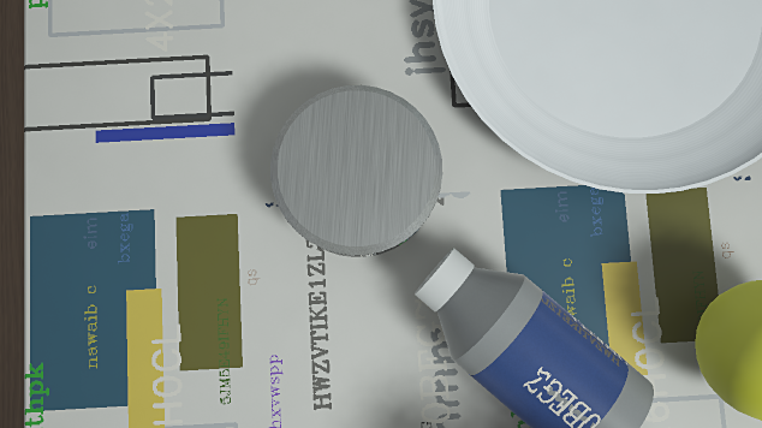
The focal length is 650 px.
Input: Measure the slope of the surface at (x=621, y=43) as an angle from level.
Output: 0°
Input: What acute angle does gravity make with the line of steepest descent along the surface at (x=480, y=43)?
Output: 69°
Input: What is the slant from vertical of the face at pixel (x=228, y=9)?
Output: 90°
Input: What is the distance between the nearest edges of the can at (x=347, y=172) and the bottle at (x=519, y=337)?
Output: 2 cm
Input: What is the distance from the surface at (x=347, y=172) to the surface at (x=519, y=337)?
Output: 11 cm
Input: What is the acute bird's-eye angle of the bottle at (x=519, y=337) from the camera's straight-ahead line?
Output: 53°
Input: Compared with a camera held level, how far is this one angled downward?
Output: 84°
